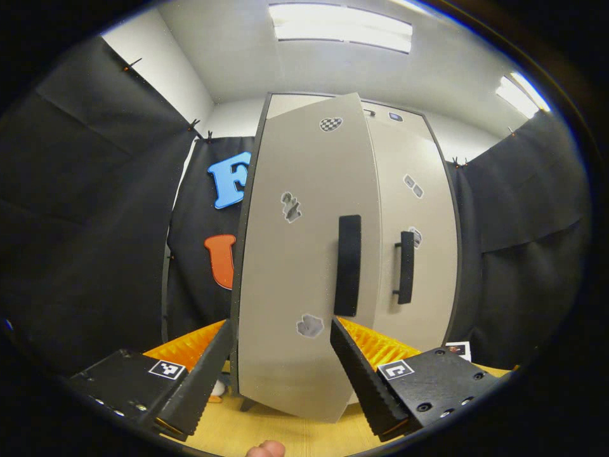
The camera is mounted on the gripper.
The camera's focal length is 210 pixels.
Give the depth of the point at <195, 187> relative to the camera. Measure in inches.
~38.5 in.

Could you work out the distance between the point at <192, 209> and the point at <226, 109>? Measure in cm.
~149.4 cm.

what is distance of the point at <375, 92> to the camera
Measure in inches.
~63.0 in.

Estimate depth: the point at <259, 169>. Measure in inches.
~16.9 in.

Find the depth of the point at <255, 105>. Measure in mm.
~1682 mm.

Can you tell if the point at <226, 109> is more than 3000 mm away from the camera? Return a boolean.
False

